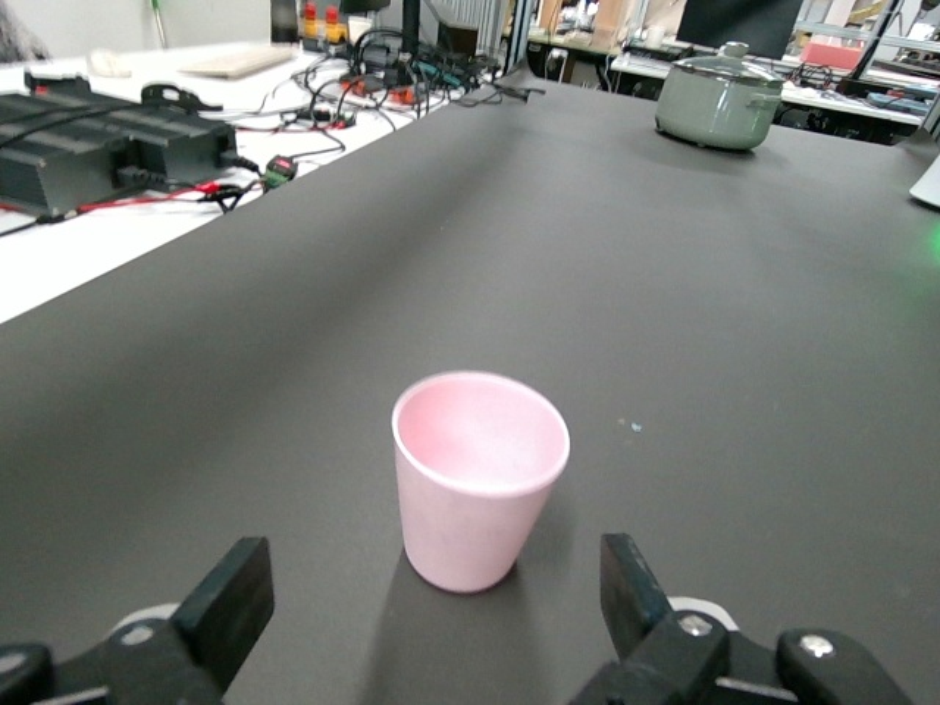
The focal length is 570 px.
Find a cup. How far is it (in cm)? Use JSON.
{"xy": [481, 441], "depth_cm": 28.5}
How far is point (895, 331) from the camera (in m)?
0.572
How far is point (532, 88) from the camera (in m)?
1.526
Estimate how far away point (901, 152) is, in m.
1.492
